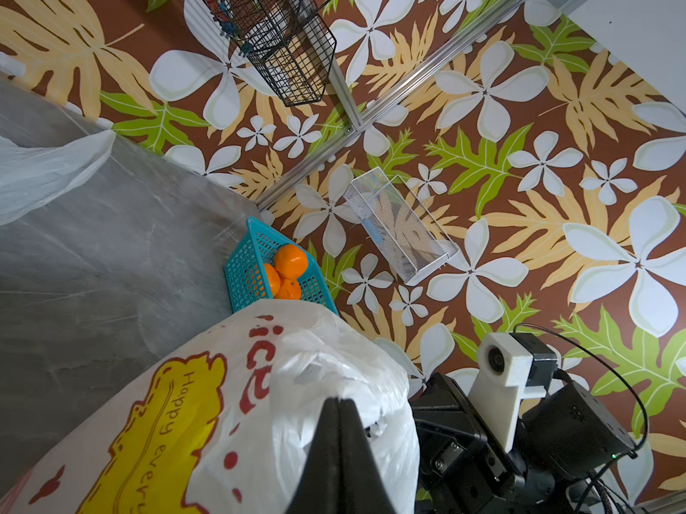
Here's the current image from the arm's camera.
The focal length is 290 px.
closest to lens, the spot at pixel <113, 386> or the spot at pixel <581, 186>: The spot at pixel <113, 386>.
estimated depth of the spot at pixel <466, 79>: 78.9 centimetres.
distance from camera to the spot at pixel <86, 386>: 27.4 centimetres.
